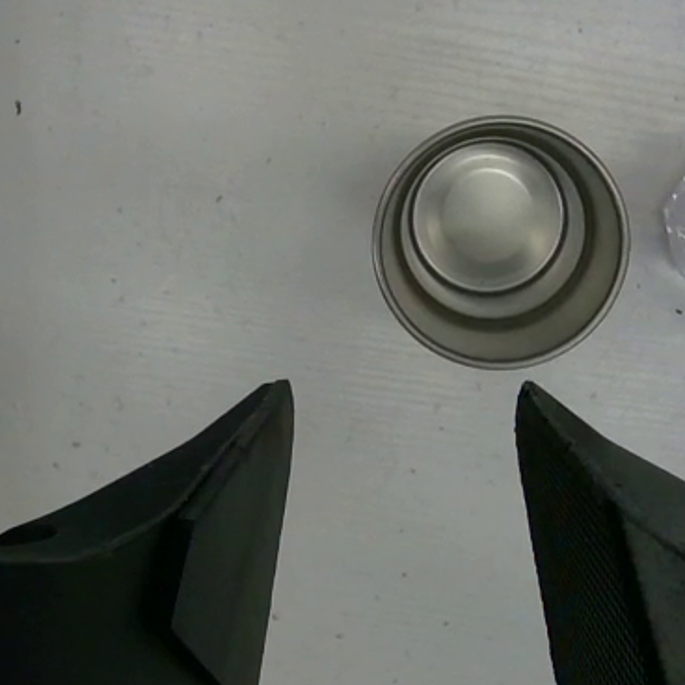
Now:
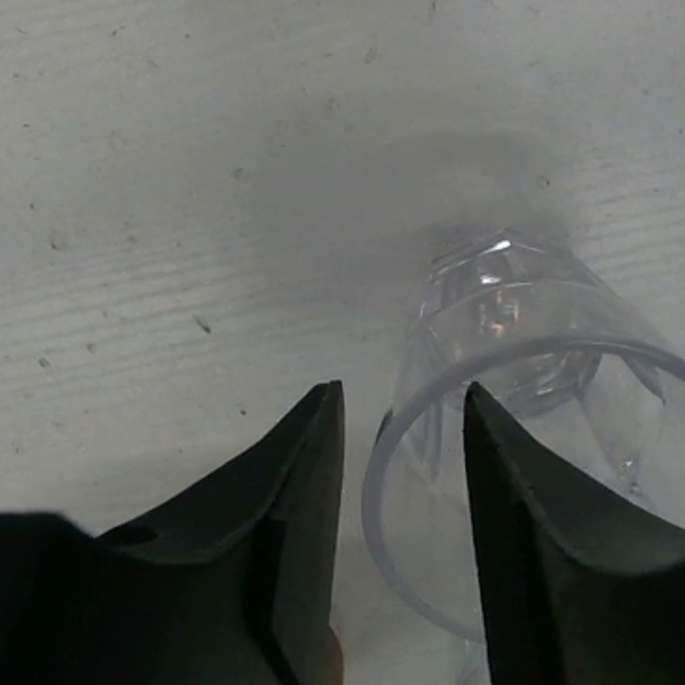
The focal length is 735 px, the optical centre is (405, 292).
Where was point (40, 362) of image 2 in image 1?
out of view
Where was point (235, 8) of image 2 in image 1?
out of view
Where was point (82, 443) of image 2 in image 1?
[465, 19]
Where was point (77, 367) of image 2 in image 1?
out of view
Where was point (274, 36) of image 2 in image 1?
out of view
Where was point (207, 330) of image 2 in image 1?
out of view
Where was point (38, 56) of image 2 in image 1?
out of view
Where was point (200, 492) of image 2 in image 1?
on the gripper
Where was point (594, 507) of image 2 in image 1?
on the gripper
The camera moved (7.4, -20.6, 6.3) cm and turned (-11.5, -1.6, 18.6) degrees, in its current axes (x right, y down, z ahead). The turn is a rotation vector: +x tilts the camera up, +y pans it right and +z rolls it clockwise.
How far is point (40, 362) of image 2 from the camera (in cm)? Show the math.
Match in image 1: out of view, so can't triangulate
Estimated depth ≈ 18.7 cm
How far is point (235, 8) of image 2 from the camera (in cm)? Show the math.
Match in image 1: out of view, so can't triangulate
Estimated depth ≈ 15.4 cm
